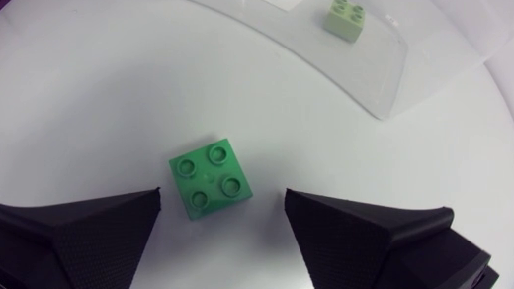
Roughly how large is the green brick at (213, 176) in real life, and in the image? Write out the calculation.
Physical size ≈ 3.1 cm
Edges: (179, 191), (240, 166)
Size in the image = sqrt((240 - 179)^2 + (191 - 166)^2) = 66 px
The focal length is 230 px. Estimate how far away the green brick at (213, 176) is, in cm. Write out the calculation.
Depth = focal length * physical size / size in the image = 230 * 3.1 / 66 = 10.8 cm
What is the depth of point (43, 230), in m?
0.039
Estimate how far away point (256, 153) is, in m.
0.128
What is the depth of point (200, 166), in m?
0.106
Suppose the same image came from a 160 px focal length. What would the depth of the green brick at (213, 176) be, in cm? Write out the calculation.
Depth = focal length * physical size / size in the image = 160 * 3.1 / 66 = 7.5 cm
